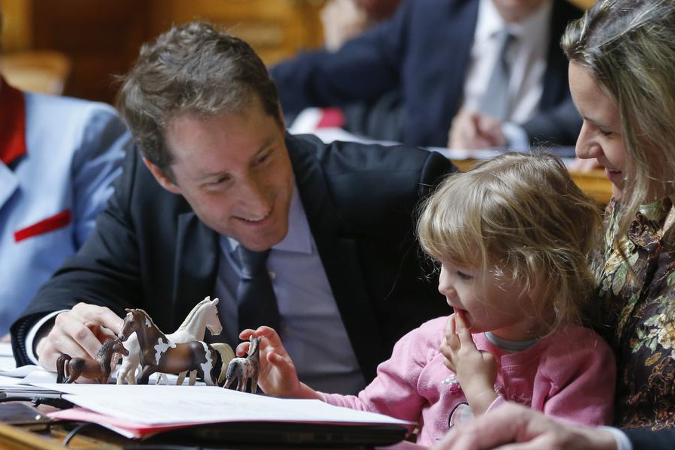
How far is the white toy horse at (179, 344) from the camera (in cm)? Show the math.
Edge pixels: (122, 356), (234, 356)
Actual size ≈ 12.4 cm
Size in pixels = 234 - 122 = 112 px
Focal length ≈ 4120 px
Distance = focal length · actual size / size in pixels = 4120 · 12.4 / 112 = 456.1 cm
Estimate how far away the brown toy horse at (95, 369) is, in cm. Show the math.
Edge pixels: (56, 378), (128, 353)
Actual size ≈ 8.5 cm
Size in pixels = √((128 - 56)² + (378 - 353)²) = 76 px
Distance = focal length · actual size / size in pixels = 4120 · 8.5 / 76 = 460.8 cm
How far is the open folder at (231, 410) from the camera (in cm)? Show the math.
Edge pixels: (50, 412), (407, 431)
Actual size ≈ 37.7 cm
Size in pixels = √((407 - 50)² + (431 - 412)²) = 358 px
Distance = focal length · actual size / size in pixels = 4120 · 37.7 / 358 = 433.9 cm
